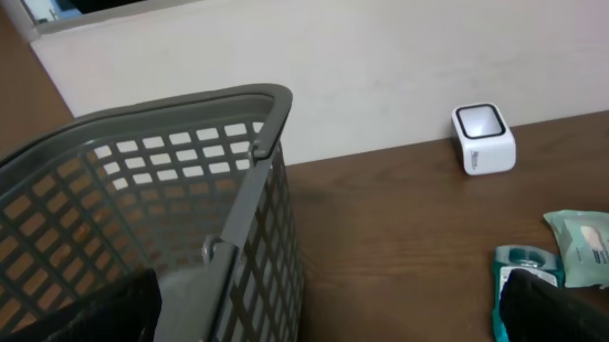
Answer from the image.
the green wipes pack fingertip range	44.8 centimetres
